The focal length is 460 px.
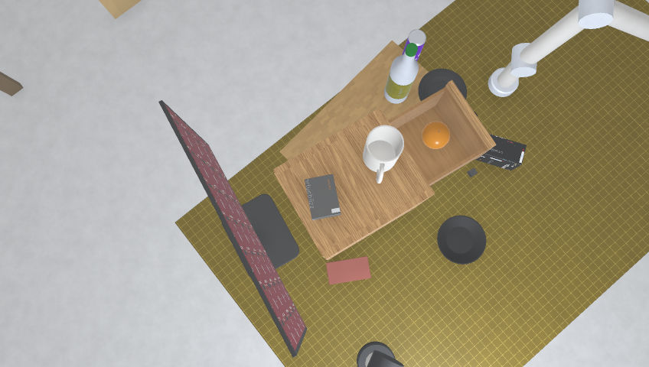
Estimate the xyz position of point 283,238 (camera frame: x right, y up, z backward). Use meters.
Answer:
(-0.123, -0.164, -1.368)

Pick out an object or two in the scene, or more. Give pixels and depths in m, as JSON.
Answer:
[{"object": "bottle", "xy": [402, 75], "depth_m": 1.248}, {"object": "box", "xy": [504, 154], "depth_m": 1.327}, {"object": "mug", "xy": [383, 148], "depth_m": 1.073}, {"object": "plate", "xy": [461, 239], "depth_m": 1.363}]

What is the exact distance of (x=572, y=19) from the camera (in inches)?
40.87

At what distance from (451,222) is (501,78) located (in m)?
0.463

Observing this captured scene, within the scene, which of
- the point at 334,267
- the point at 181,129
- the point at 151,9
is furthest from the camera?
the point at 151,9

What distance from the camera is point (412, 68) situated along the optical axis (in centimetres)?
123.1

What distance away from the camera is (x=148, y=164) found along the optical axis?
211.6cm

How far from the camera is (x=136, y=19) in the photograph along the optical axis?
224.6 cm

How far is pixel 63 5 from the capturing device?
2.266m

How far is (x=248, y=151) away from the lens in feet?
6.951

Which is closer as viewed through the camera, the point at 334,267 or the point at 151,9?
the point at 334,267

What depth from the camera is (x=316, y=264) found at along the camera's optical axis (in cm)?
136.2

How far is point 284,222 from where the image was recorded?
1.376 m

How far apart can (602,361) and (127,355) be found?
6.668 feet

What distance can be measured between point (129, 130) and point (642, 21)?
1.988 m

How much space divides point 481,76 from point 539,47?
0.962 feet

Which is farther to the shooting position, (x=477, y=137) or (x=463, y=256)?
(x=463, y=256)

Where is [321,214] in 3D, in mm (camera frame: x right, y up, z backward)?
(-6, -70, -1024)
